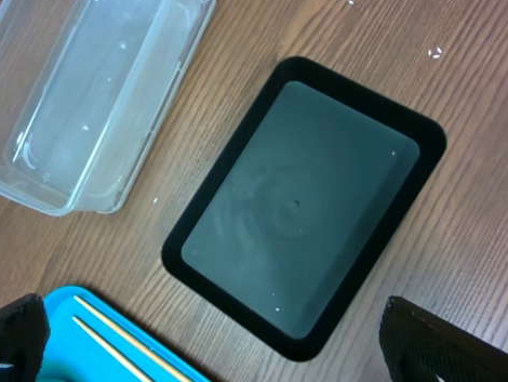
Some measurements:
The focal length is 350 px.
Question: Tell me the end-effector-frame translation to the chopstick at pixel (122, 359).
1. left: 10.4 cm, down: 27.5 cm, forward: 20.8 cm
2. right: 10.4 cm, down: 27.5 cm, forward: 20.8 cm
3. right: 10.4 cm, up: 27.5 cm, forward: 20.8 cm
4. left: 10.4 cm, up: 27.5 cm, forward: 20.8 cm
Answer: 1.

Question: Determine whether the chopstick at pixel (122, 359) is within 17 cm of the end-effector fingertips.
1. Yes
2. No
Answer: 2.

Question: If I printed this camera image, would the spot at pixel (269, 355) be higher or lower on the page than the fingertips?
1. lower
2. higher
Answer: 1.

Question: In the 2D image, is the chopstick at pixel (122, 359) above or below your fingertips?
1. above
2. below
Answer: 2.

